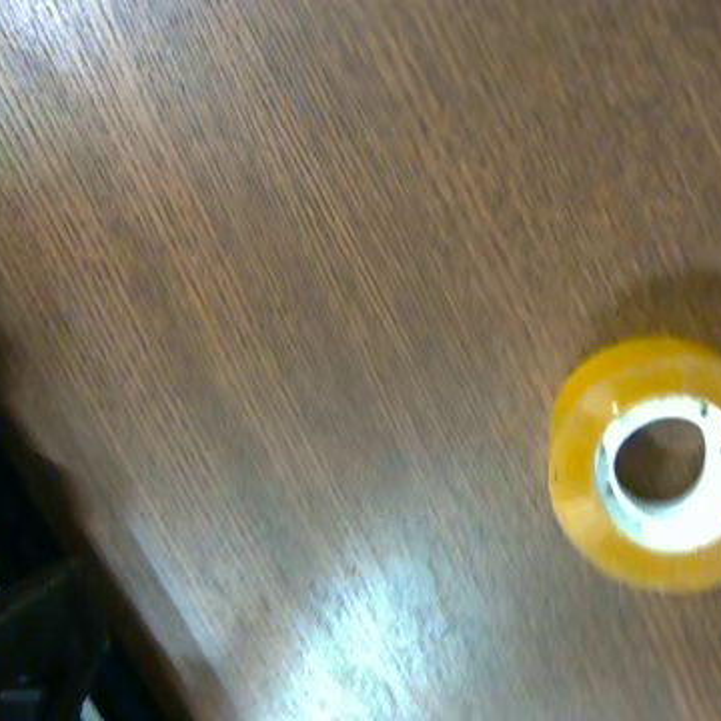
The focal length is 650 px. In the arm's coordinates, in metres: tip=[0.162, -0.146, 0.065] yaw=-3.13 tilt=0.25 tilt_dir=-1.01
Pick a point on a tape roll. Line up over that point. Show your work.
Tape roll: at (673, 543)
Where the gripper would land: (464, 423)
Offset right in the image ≈ 0.051 m
Offset up in the image ≈ -0.021 m
Image right, in the arm's axes = (cos(yaw), sin(yaw)) = (cos(-3.13), sin(-3.13)) = (-1.000, -0.012)
Image up, in the arm's axes = (-sin(yaw), cos(yaw)) = (0.012, -1.000)
Move = offset right × image right + offset up × image up = 0.051 × (-1.000, -0.012) + (-0.021) × (0.012, -1.000) = (-0.051, 0.020) m
New position = tip + move = (0.162, -0.146) + (-0.051, 0.020) = (0.111, -0.126) m
Distance to move = √((-0.051)² + 0.020²) = 0.055 m
Lined up to begin with (within 0.02 m)? 0.055 ≥ 0.02, so no
